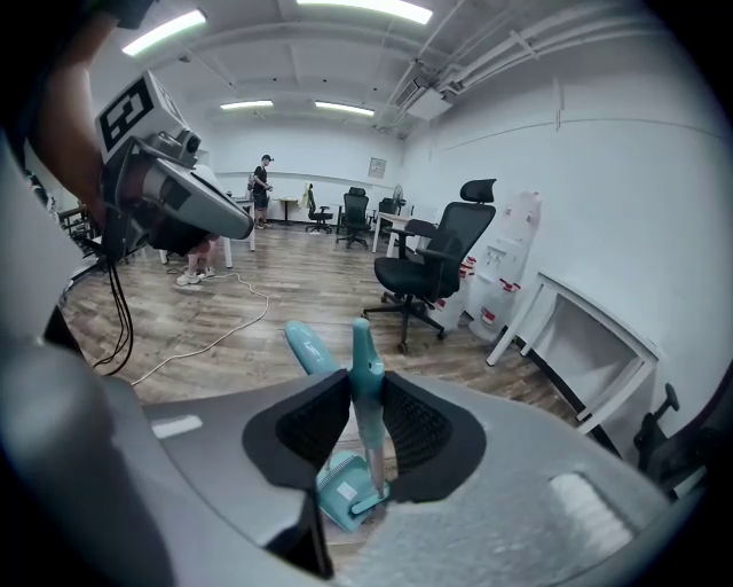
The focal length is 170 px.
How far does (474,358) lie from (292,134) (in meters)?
5.716

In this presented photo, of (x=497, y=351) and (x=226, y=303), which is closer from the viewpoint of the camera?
(x=497, y=351)

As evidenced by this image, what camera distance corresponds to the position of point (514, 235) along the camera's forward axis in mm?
1213

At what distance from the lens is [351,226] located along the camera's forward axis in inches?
117.82

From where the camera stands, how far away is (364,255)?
2.847 meters

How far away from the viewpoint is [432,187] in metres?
2.764

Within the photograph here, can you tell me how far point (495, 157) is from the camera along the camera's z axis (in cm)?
143.4

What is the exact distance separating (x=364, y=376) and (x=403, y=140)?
563.9cm

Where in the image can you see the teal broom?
[362,344]

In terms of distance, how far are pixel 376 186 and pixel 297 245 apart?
9.873 ft

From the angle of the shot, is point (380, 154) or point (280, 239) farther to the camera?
point (380, 154)

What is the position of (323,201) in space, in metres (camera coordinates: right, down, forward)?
(-1.173, -2.416, 4.375)

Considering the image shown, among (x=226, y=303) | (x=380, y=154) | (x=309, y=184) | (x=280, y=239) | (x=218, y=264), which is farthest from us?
(x=380, y=154)

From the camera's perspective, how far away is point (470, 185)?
3.447ft

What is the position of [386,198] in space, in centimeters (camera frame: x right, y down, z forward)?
(56.8, -252.0, 448.3)

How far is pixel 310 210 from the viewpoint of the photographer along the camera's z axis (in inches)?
146.81

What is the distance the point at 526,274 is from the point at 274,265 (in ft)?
8.809

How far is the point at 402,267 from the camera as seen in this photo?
3.912 feet
